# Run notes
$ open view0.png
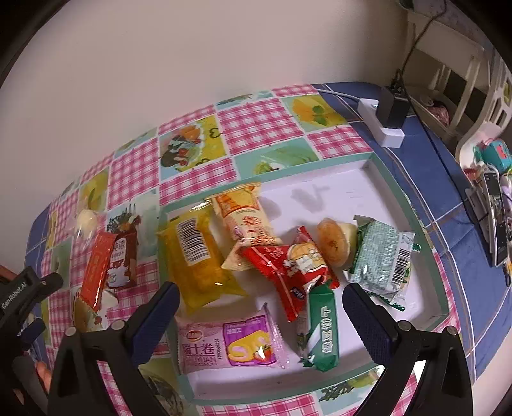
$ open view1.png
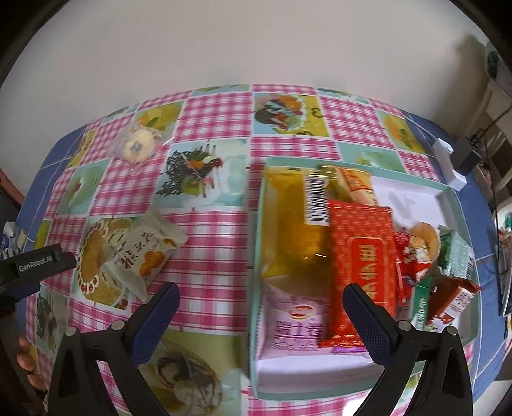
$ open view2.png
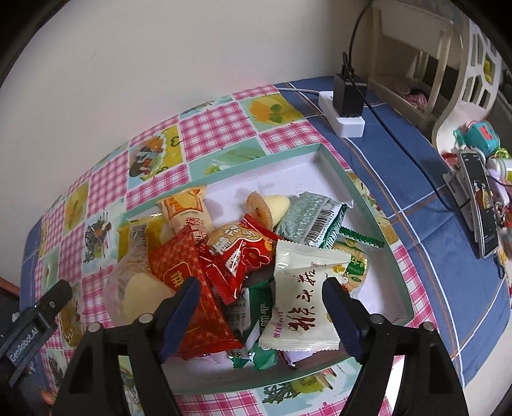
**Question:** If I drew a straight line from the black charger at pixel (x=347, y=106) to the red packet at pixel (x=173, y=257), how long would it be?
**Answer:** The distance separating the black charger at pixel (x=347, y=106) and the red packet at pixel (x=173, y=257) is roughly 11.6 inches.

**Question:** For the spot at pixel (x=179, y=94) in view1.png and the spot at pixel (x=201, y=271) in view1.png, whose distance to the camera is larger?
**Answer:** Between the spot at pixel (x=179, y=94) in view1.png and the spot at pixel (x=201, y=271) in view1.png, the greater distance from the camera belongs to the spot at pixel (x=179, y=94) in view1.png.

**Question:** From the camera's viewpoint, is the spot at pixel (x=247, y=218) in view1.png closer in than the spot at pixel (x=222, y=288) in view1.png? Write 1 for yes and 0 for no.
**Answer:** 0

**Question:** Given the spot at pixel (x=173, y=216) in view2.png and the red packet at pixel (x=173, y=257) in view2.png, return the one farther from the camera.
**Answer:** Of the spot at pixel (x=173, y=216) in view2.png and the red packet at pixel (x=173, y=257) in view2.png, the one sitting further away is the spot at pixel (x=173, y=216) in view2.png.

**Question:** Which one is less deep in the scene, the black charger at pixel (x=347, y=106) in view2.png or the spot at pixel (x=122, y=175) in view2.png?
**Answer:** Weighing the black charger at pixel (x=347, y=106) in view2.png against the spot at pixel (x=122, y=175) in view2.png for camera distance, the nearer is the black charger at pixel (x=347, y=106) in view2.png.

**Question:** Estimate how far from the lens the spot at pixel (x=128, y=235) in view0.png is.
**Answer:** Relative to the camera, the spot at pixel (x=128, y=235) in view0.png sits at a depth of 8.8 inches.

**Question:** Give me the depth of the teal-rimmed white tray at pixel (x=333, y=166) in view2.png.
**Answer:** The z-distance from the camera to the teal-rimmed white tray at pixel (x=333, y=166) in view2.png is 8.6 inches.

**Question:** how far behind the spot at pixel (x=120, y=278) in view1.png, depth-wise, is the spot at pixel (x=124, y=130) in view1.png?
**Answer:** Seen from the camera, the spot at pixel (x=124, y=130) in view1.png lies further off than the spot at pixel (x=120, y=278) in view1.png by about 2.1 inches.

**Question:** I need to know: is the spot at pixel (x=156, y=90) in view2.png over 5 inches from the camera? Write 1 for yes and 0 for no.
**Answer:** 1

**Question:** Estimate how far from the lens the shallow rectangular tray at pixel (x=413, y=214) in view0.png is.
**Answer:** The image puts the shallow rectangular tray at pixel (x=413, y=214) in view0.png at a depth of 6.9 inches.

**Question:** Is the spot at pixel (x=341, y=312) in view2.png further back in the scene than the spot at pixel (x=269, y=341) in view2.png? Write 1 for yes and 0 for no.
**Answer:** 0

